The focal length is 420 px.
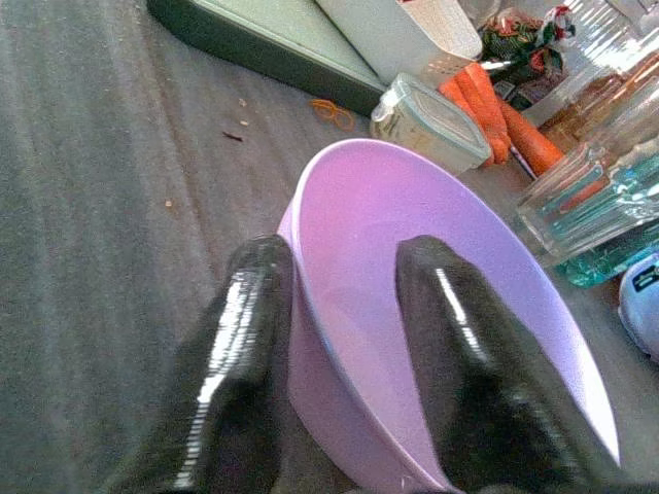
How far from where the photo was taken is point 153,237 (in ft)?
0.471

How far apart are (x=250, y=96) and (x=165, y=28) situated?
0.054 meters

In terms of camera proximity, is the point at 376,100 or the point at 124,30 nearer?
the point at 124,30

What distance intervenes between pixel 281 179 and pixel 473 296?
0.488 feet

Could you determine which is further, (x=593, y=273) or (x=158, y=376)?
(x=593, y=273)

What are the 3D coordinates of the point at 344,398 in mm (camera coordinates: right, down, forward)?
(4, 36, 95)

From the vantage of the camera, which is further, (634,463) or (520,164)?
(520,164)

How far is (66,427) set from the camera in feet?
0.326

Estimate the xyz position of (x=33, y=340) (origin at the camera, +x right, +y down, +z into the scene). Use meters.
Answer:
(-0.075, 0.025, 0.106)

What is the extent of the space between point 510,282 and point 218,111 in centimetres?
16.6

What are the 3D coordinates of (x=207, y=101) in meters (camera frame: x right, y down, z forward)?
(-0.060, -0.069, 0.206)

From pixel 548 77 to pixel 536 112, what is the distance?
48mm

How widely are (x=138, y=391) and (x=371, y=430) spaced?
6.5 centimetres

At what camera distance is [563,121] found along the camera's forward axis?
57.9cm

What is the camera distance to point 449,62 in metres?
0.316

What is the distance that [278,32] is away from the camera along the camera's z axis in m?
0.250

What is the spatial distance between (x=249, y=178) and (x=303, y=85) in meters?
0.113

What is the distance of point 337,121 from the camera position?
28.1cm

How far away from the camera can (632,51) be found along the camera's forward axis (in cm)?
56.9

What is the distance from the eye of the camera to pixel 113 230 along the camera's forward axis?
0.447ft

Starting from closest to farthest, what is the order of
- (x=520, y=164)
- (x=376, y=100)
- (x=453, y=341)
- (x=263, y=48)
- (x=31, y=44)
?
(x=453, y=341) < (x=31, y=44) < (x=263, y=48) < (x=376, y=100) < (x=520, y=164)

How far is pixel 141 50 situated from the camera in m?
0.197

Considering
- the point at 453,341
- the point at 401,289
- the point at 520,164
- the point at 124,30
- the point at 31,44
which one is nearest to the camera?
the point at 453,341
